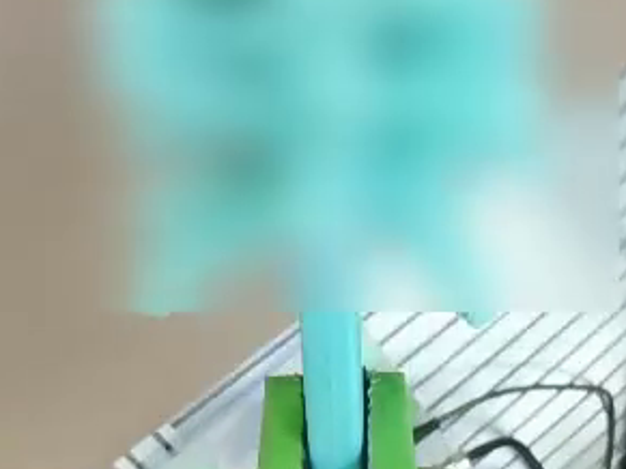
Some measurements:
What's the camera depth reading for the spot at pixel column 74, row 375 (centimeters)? About 44.8cm from the camera.
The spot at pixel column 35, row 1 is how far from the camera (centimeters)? Looks like 39.0cm.
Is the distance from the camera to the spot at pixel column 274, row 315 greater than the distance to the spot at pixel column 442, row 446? no
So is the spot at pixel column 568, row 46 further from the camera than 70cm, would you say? no
